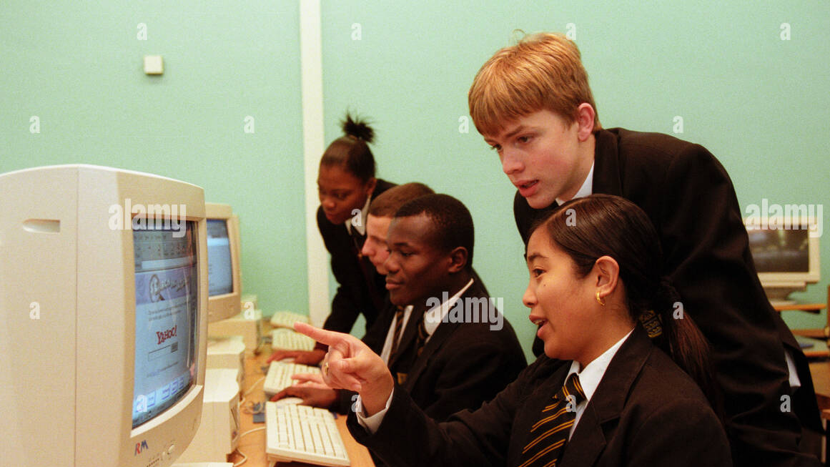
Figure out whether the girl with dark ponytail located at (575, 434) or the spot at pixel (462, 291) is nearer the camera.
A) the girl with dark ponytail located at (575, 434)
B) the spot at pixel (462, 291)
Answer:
A
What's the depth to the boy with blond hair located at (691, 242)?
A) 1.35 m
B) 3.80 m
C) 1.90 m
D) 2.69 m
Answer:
C
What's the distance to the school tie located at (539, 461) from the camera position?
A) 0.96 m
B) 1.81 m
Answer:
B
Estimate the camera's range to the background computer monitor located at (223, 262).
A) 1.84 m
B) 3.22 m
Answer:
B
